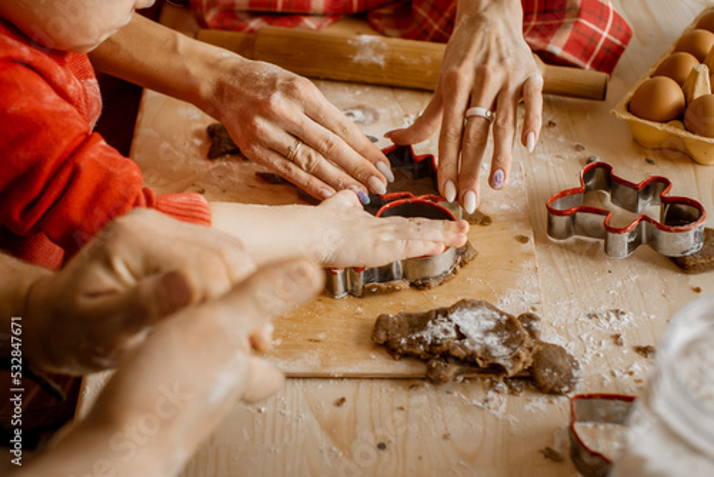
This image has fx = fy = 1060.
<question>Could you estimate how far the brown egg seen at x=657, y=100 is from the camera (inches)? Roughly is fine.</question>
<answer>About 34 inches</answer>
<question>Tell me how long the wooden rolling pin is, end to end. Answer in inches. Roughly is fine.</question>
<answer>About 15 inches</answer>
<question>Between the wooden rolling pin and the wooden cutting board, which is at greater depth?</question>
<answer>The wooden rolling pin</answer>
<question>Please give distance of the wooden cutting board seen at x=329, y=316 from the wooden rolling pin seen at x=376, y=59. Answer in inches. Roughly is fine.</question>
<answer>About 12 inches</answer>
